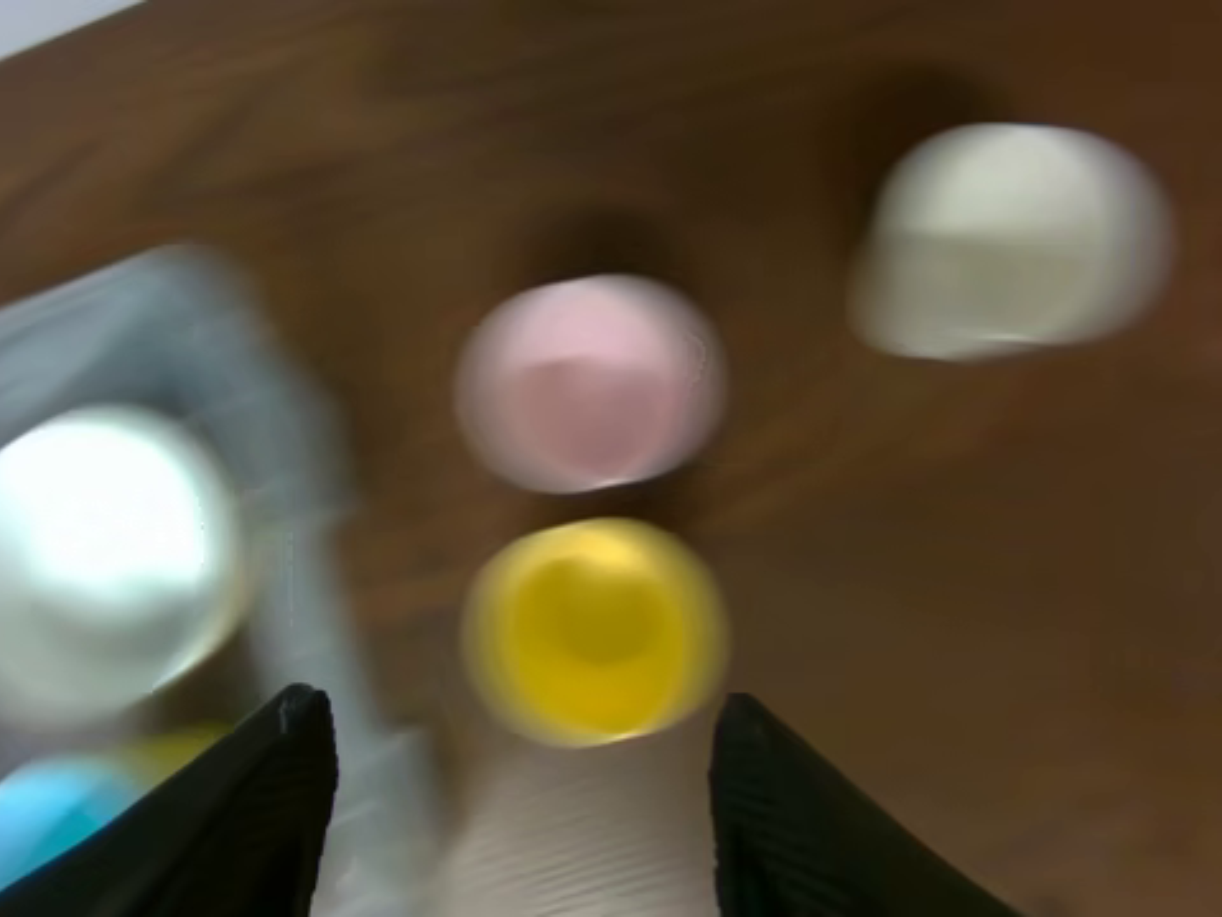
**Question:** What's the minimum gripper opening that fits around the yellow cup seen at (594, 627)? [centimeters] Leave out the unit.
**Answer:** 7.5

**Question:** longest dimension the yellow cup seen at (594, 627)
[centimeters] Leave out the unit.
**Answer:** 11.7

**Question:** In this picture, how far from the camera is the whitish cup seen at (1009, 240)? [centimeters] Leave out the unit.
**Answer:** 31.6

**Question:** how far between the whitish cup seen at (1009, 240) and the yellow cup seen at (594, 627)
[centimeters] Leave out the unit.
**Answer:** 21.8

